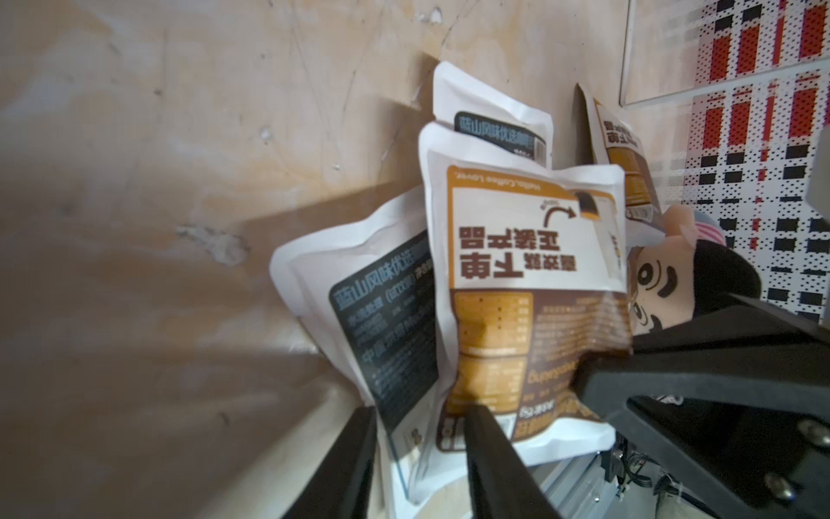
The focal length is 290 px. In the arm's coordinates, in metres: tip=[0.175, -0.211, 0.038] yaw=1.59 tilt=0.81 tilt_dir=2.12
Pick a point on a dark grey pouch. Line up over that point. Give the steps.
Dark grey pouch: at (381, 323)
Spot straight below the gripper: (419, 421)
Error right in the picture ≈ -0.004 m
Error up in the picture ≈ 0.029 m
Picture right, in the arm's axes = (cos(yaw), sin(yaw)) = (cos(1.59), sin(1.59)) = (-0.019, 1.000)
Picture up, in the arm's axes = (-sin(yaw), cos(yaw)) = (-1.000, -0.019)
Move = error right * picture right + error up * picture up = -0.004 * (-0.019, 1.000) + 0.029 * (-1.000, -0.019) = (-0.029, -0.005) m
Goal = tip + move = (0.175, -0.211) + (-0.029, -0.005) = (0.146, -0.216) m
Length of the move = sqrt((-0.029)^2 + (-0.005)^2) = 0.029 m
Lined up before the move (within 0.02 m)? 0.029 >= 0.02, so no
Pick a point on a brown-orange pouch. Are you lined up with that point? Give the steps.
Brown-orange pouch: at (515, 269)
Spot straight below the gripper: (419, 421)
Error right in the picture ≈ 0.028 m
Error up in the picture ≈ 0.045 m
Picture right, in the arm's axes = (cos(yaw), sin(yaw)) = (cos(1.59), sin(1.59)) = (-0.019, 1.000)
Picture up, in the arm's axes = (-sin(yaw), cos(yaw)) = (-1.000, -0.019)
Move = error right * picture right + error up * picture up = 0.028 * (-0.019, 1.000) + 0.045 * (-1.000, -0.019) = (-0.046, 0.027) m
Goal = tip + move = (0.175, -0.211) + (-0.046, 0.027) = (0.129, -0.184) m
Length of the move = sqrt((-0.046)^2 + 0.027^2) = 0.053 m
Lined up (within 0.02 m)? 0.053 >= 0.02, so no
